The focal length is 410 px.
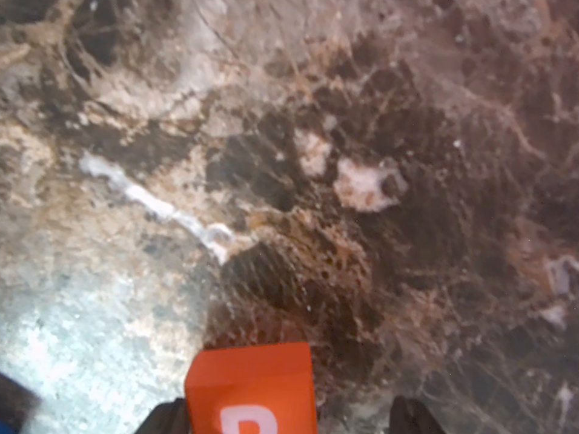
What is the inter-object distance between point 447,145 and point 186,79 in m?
0.064

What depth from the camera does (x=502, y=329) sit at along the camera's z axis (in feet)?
0.351

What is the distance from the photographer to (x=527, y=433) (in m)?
0.113

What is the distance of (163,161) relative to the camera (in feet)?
0.322

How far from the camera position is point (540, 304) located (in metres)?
0.106

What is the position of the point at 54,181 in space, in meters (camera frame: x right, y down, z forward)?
(-0.058, -0.008, 0.099)

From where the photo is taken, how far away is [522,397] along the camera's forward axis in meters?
0.111

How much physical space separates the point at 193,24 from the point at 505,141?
0.078 meters

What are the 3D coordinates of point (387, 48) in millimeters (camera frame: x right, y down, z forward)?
(23, -36, 93)

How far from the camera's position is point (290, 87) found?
0.311ft

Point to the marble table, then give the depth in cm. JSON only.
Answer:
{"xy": [334, 71], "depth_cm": 9.4}

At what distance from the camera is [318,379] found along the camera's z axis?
0.110 metres

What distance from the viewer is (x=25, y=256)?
103 mm
